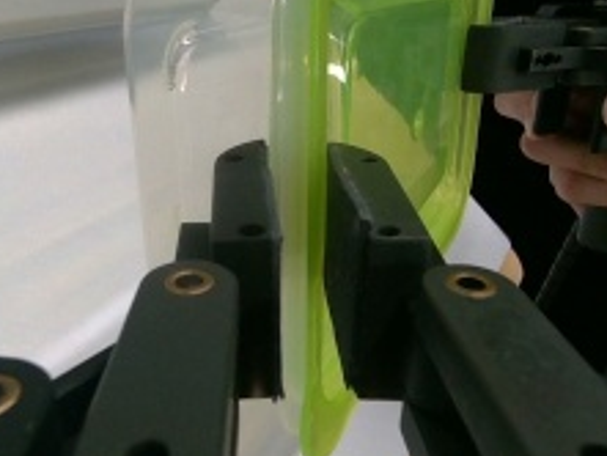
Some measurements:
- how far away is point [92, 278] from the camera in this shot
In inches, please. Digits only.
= 10.3
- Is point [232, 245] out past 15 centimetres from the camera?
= No
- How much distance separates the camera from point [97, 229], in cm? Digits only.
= 28.0
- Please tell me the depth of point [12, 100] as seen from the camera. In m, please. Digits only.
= 0.291
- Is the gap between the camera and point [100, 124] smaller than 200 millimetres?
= No
